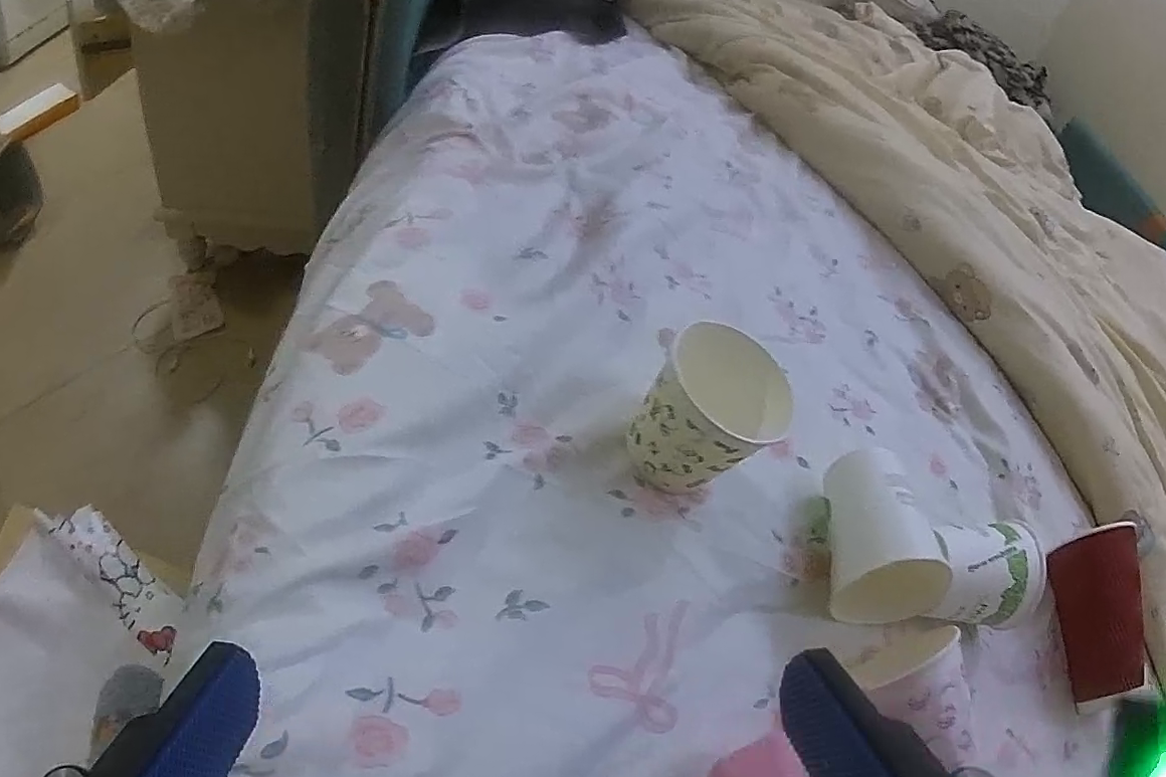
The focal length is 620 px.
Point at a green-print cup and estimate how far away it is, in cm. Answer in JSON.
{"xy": [717, 403], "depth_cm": 26.8}
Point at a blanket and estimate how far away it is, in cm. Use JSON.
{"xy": [834, 94], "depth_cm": 54.6}
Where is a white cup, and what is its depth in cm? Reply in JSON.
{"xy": [891, 571], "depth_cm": 25.9}
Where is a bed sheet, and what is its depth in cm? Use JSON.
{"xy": [511, 652], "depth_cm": 25.1}
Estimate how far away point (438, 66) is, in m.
0.455
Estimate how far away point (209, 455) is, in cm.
78.1
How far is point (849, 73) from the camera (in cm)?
59.4
